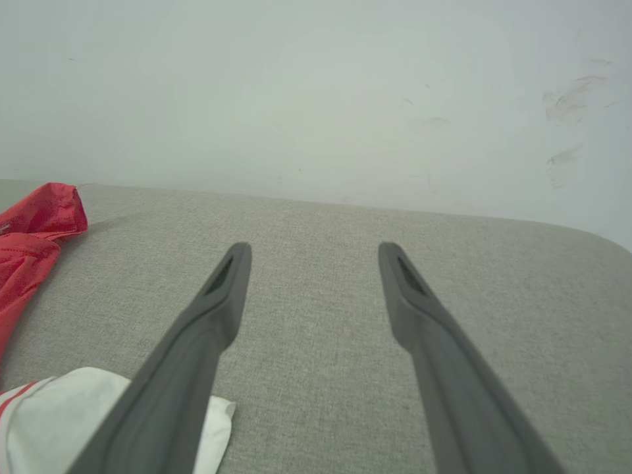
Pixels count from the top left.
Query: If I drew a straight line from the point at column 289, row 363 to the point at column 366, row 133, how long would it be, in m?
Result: 0.430 m
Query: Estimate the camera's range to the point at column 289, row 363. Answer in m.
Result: 0.217 m
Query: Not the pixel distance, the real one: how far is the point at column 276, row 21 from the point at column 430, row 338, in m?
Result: 0.544 m
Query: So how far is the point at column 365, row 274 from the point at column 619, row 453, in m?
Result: 0.196 m
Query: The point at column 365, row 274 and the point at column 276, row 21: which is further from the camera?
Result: the point at column 276, row 21
